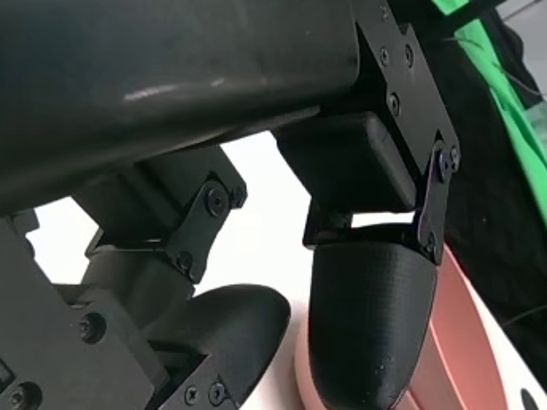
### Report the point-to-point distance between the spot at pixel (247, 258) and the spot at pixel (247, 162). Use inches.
Approx. 3.1 inches

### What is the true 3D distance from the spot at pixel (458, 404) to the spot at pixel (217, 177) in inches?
Approx. 6.7 inches

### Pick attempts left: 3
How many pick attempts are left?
3 pick attempts

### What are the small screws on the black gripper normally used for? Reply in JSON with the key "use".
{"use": "fastening parts together"}

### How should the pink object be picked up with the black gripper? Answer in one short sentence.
Grip it gently by its rim and keep it level.

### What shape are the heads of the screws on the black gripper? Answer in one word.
Round

